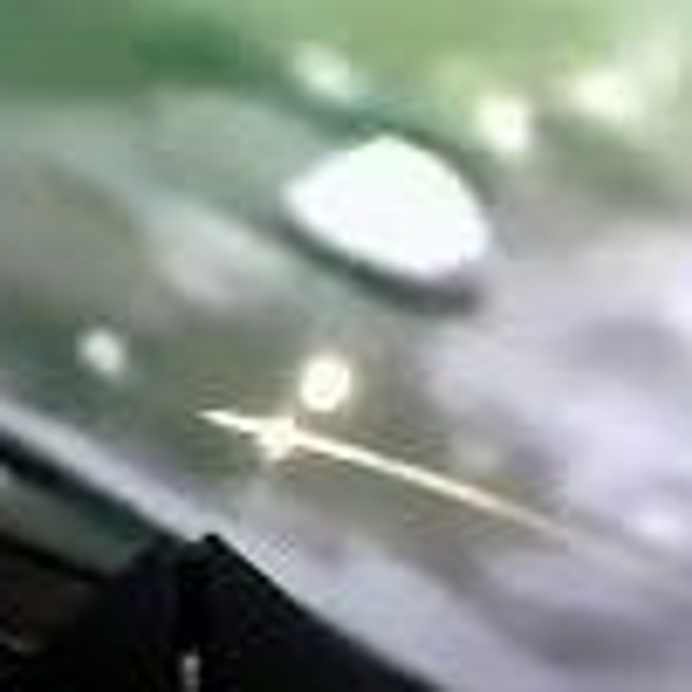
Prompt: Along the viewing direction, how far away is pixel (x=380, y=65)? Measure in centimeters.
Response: 25.9 cm.

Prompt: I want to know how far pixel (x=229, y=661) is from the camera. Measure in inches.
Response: 5.0 in.

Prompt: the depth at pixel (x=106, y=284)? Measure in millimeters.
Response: 290 mm.

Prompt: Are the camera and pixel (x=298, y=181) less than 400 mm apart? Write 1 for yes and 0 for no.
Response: 1

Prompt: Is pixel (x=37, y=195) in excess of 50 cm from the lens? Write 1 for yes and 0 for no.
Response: 0

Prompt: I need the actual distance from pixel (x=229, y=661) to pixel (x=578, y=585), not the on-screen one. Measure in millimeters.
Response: 173 mm.

